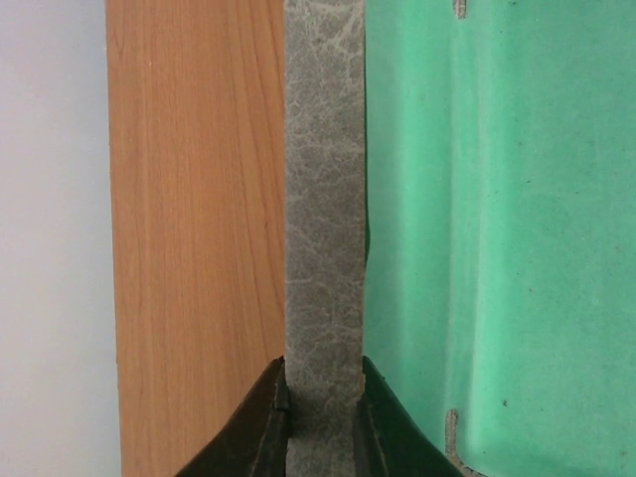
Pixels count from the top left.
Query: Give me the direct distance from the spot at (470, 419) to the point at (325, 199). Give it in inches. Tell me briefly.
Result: Straight line: 4.2 inches.
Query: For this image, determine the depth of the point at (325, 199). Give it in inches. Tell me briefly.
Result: Maybe 2.7 inches.
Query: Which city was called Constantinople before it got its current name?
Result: Istanbul was formerly called Constantinople.
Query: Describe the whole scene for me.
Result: A long grey strip with a mottled, creased surface runs up the middle of the view, with dark gripper fingers at the bottom edge. To its right is a scuffed green surface with raised ridges, and to its left is a brown wood-grain surface. A plain pale area fills the far left.
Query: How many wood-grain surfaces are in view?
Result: There is one.
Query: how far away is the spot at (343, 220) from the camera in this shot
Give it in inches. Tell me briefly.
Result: Close to 2.7 inches.
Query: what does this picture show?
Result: A close-up wrist-camera view of a grey mottled strip between dark gripper fingers, with a green ridged surface on the right and brown wood grain on the left.
